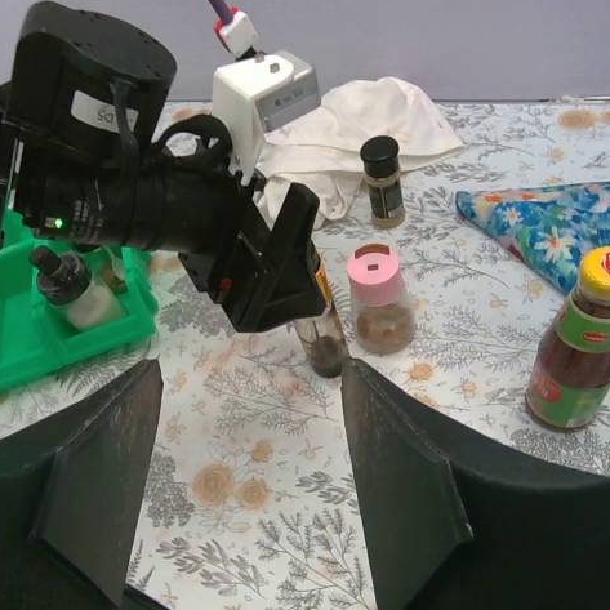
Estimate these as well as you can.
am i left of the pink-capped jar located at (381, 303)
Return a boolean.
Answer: true
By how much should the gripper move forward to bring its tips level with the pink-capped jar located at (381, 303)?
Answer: 21 centimetres
